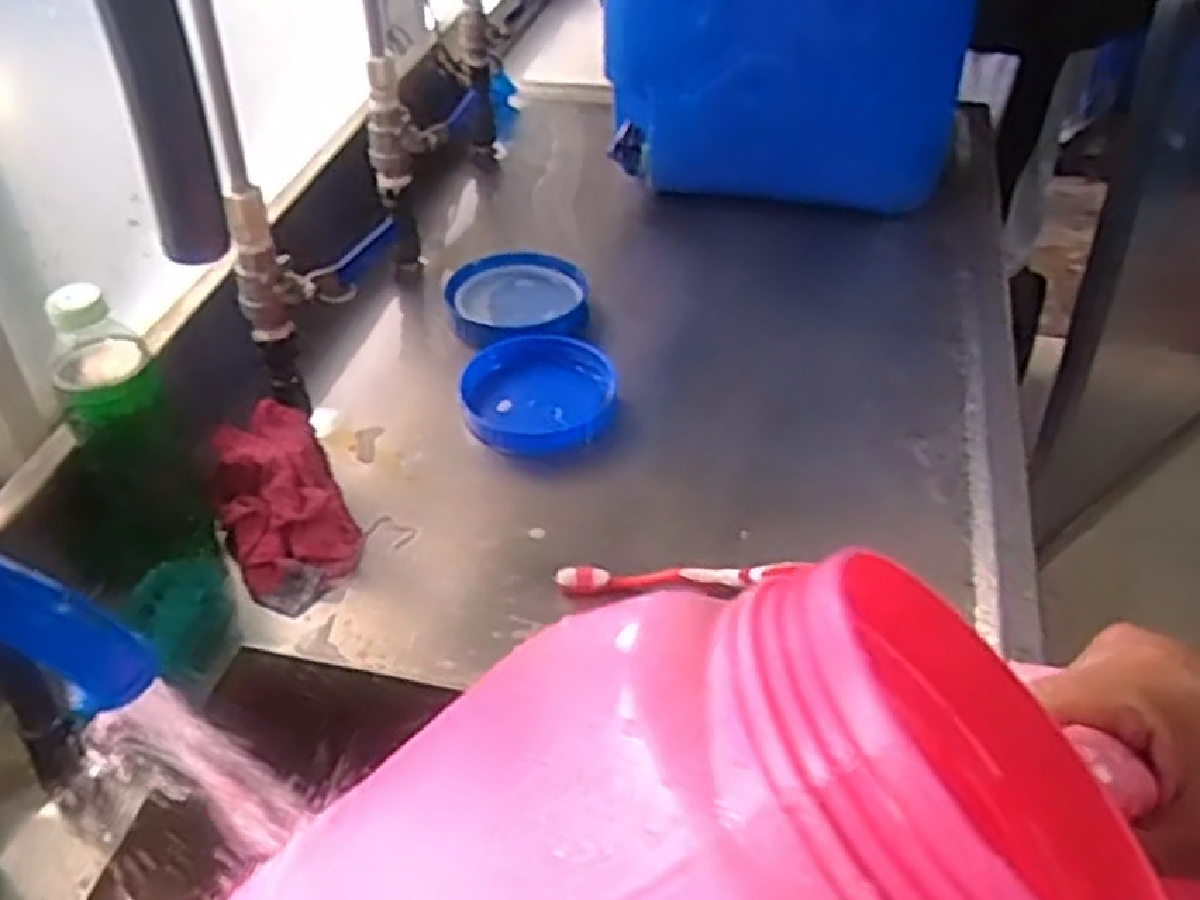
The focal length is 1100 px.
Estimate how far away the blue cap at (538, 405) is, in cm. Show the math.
Edge pixels: (458, 397), (618, 397)
Physical span ≈ 12.8 cm
Span in pixels = 618 − 458 = 160 px
Depth = focal length × physical span ÷ span in pixels = 1100 × 12.8 ÷ 160 = 88.0 cm
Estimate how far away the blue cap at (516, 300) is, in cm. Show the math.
Edge pixels: (445, 306), (588, 289)
Physical span ≈ 12.9 cm
Span in pixels = √((588 − 445)² + (306 − 289)²) = 144 px
Depth = focal length × physical span ÷ span in pixels = 1100 × 12.9 ÷ 144 = 98.5 cm
